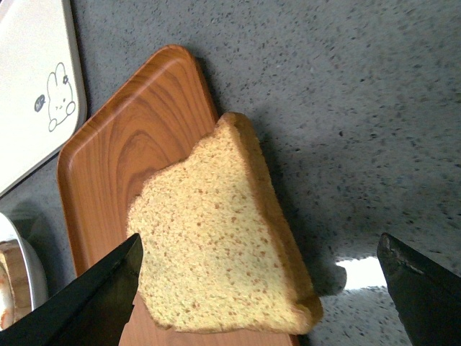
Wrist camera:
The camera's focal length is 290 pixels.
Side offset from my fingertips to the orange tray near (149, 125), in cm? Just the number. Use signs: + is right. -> -7.7
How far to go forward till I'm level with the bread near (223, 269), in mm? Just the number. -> 36
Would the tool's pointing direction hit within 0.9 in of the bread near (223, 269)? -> No
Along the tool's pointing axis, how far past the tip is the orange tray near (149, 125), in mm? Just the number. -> 153
